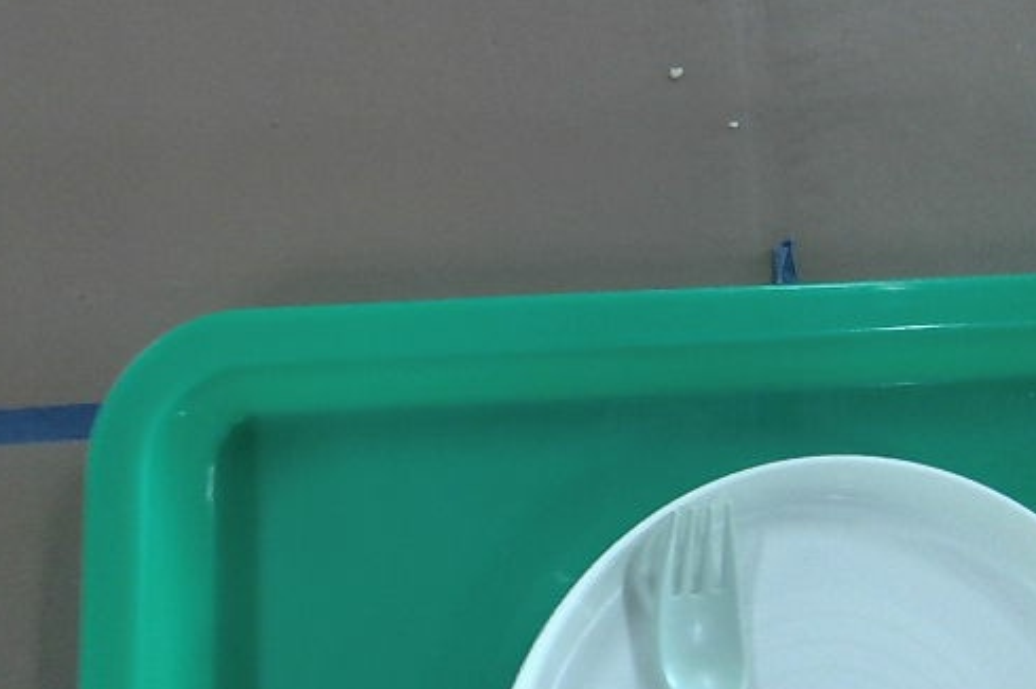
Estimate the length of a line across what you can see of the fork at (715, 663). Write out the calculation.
True size ≈ 2.3 cm
Endpoints: (661, 667), (745, 661)
Size in the image = √((745 − 661)² + (667 − 661)²) = 84 px
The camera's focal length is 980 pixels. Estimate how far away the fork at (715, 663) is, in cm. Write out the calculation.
Distance = focal length × true size ÷ size in the image = 980 × 2.3 ÷ 84 = 26.8 cm
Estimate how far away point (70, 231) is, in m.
0.274
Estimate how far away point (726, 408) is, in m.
0.276
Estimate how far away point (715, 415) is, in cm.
27.5
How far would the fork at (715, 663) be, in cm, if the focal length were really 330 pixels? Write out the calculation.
Distance = focal length × true size ÷ size in the image = 330 × 2.3 ÷ 84 = 9.0 cm
